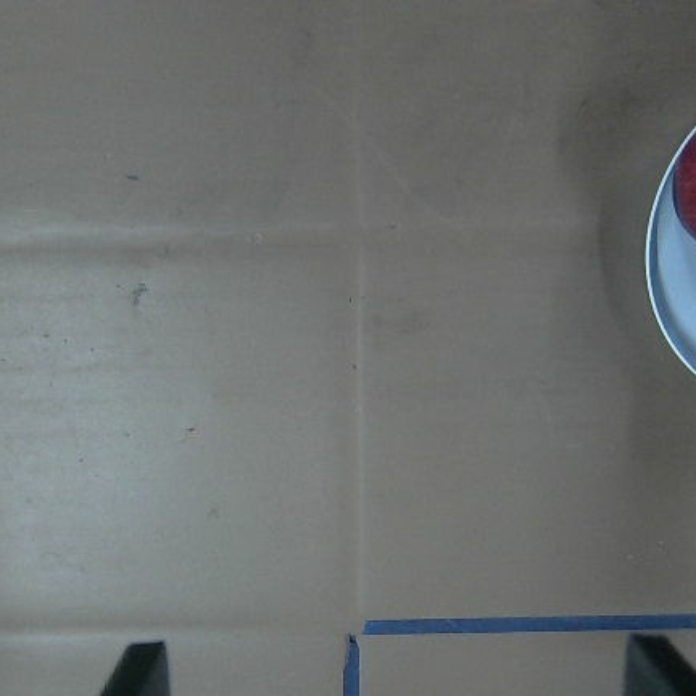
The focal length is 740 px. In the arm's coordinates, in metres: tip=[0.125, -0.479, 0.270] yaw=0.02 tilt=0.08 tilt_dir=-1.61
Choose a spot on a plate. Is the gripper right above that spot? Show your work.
Plate: pixel (693, 285)
Where the gripper would land: (361, 406)
Error right in the picture ≈ 0.181 m
Error up in the picture ≈ 0.065 m
Picture right, in the arm's axes = (cos(yaw), sin(yaw)) = (cos(0.02), sin(0.02)) = (1.000, 0.020)
Picture up, in the arm's axes = (-sin(yaw), cos(yaw)) = (-0.020, 1.000)
Move = error right · picture right + error up · picture up = 0.181 · (1.000, 0.020) + 0.065 · (-0.020, 1.000) = (0.180, 0.069) m
Target = tip + move = (0.125, -0.479) + (0.180, 0.069) = (0.305, -0.410) m
Distance to move = √(0.180² + 0.069²) = 0.193 m
Lined up (within 0.02 m)? 0.193 ≥ 0.02, so no
